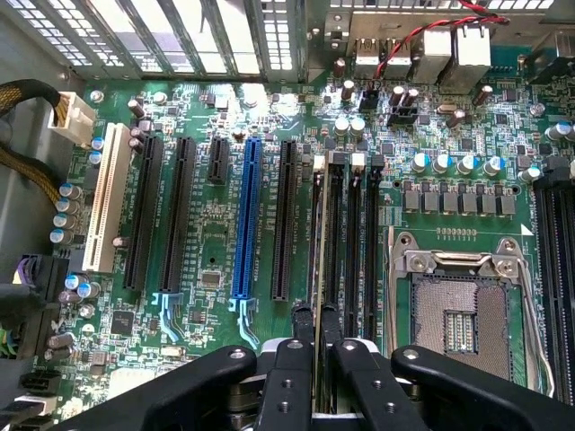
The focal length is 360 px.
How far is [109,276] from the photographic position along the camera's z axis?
0.202 m

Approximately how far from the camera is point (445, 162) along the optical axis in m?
0.196

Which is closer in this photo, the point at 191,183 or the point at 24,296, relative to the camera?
the point at 24,296

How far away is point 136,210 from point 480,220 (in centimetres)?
19.3

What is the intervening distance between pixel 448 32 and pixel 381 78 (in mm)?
42

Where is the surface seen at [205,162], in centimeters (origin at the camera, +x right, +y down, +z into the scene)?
(-4.9, -3.4, 21.2)

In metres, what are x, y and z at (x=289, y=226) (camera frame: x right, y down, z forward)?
(0.002, 0.004, 0.197)

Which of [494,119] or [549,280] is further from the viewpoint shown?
[494,119]

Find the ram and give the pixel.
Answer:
[318,270]

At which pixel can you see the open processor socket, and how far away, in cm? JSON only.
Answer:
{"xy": [459, 305], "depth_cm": 18.6}

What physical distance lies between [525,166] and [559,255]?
52 millimetres

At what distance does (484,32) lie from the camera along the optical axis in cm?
18.6

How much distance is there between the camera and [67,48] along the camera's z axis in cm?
19.9

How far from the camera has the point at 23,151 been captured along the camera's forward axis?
19.1cm

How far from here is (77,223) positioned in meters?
0.207

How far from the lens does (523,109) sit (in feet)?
0.682

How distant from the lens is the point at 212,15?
0.559ft

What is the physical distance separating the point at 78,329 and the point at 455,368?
0.193 metres

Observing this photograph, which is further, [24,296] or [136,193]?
[136,193]
